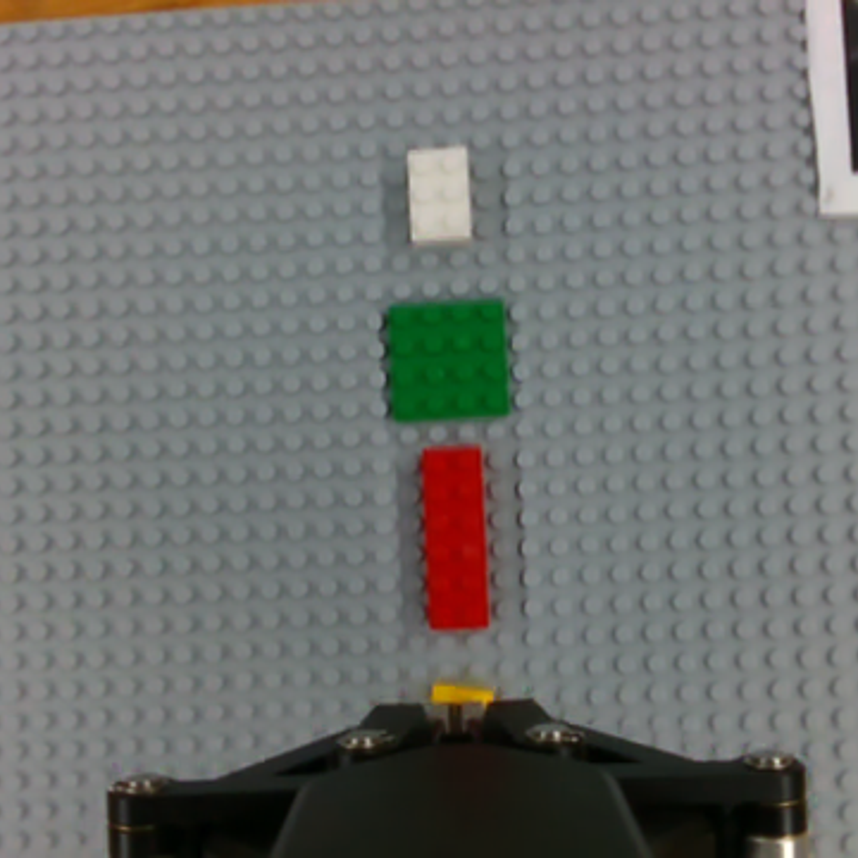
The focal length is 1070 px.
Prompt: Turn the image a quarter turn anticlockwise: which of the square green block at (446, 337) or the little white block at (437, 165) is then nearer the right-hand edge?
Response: the square green block

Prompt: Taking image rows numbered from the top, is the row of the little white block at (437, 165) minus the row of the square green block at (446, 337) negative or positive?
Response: negative

